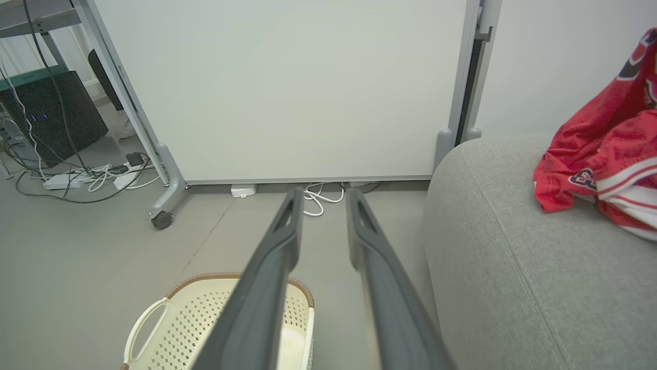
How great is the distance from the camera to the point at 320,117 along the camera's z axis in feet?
2.47

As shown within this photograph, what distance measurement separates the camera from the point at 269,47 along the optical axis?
25.74 inches

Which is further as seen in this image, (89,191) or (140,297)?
(89,191)

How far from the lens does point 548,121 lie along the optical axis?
0.68m

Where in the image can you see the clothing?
(591, 148)

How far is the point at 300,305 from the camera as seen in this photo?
0.47 meters

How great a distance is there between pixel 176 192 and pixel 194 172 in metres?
0.10

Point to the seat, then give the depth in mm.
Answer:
[503, 247], 271 mm

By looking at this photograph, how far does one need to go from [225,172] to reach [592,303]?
0.95m

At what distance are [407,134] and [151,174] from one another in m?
1.20

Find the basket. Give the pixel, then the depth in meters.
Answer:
(205, 279), 0.488 meters

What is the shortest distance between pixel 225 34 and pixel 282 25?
0.517 ft

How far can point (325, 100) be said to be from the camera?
2.363 feet

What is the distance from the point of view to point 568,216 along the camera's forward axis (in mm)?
260

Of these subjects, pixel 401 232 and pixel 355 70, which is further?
pixel 401 232

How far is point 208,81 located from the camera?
72.7cm

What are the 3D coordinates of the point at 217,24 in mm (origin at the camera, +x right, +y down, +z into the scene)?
(-287, -415, 636)

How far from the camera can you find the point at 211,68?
2.305ft

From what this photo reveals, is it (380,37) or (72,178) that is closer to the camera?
(380,37)

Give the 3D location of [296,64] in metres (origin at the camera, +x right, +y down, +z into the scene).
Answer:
(-0.086, -0.325, 0.672)
